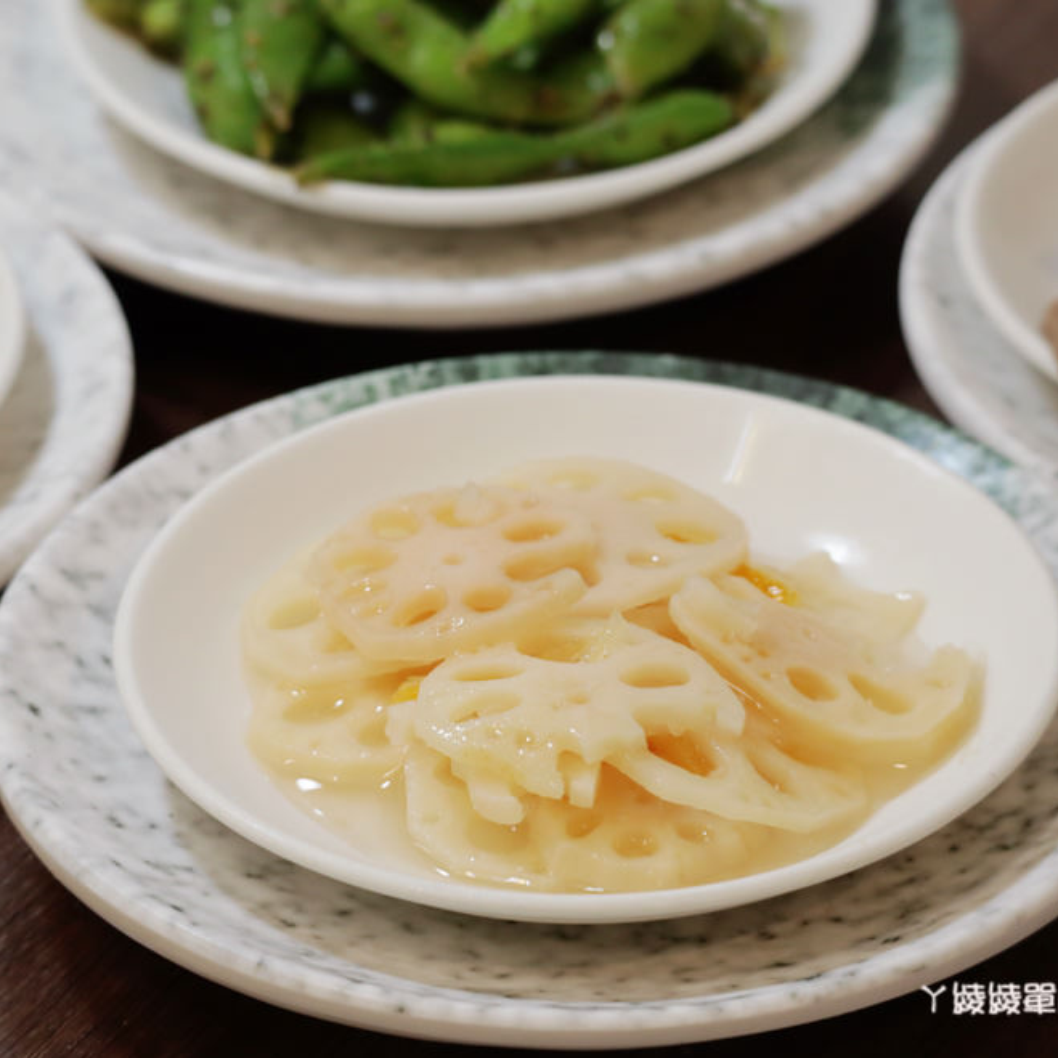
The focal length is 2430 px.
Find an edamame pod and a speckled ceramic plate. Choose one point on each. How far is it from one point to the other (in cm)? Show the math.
Edamame pod: at (532, 148), depth ≈ 40.4 cm
Speckled ceramic plate: at (557, 964), depth ≈ 26.7 cm
Offset in the image plane ≈ 11.2 cm
Depth offset = 40.4 - 26.7 = 13.7 cm
Straight-line distance = sqrt(offset in the image plane^2 + depth offset^2) = sqrt(11.2^2 + 13.7^2) = 17.7 cm
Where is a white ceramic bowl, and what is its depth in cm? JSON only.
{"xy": [615, 421], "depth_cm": 33.3}
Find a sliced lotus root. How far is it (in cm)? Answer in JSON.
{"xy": [572, 837], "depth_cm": 26.8}
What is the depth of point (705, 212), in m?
0.409
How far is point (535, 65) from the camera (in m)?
0.420
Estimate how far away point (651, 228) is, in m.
0.406
